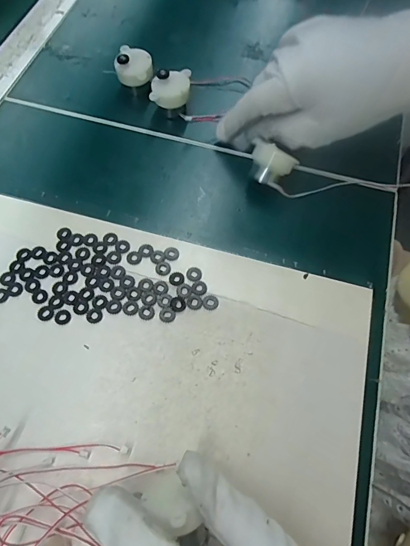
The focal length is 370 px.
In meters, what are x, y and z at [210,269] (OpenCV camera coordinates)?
(0.004, -0.002, 0.262)

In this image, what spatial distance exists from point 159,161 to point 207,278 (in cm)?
11.4

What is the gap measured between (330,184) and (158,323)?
0.180m

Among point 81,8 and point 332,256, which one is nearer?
point 332,256

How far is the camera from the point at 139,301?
0.249 metres

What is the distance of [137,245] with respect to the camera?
0.881ft

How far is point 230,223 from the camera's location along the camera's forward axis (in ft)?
0.932

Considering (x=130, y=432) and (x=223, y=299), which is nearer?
(x=130, y=432)

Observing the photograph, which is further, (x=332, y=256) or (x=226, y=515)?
(x=332, y=256)

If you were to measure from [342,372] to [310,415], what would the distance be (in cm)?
3.4

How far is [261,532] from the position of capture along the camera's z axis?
16.2 cm

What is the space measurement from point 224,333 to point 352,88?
182 mm

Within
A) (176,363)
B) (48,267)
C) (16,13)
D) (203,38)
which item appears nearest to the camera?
(176,363)

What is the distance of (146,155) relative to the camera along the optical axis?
31.0cm

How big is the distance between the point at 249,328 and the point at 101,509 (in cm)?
13.3

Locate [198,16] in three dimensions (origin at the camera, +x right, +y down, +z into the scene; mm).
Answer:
(-8, -270, 398)

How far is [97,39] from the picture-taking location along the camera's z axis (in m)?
0.371

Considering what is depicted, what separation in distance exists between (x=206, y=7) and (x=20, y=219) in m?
0.313

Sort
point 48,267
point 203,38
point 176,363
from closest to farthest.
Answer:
point 176,363 < point 48,267 < point 203,38

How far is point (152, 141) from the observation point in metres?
0.318

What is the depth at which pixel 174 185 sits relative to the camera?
29.6 cm

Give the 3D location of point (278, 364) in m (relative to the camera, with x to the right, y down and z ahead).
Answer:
(0.046, 0.058, 0.235)

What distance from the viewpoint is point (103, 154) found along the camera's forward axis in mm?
308
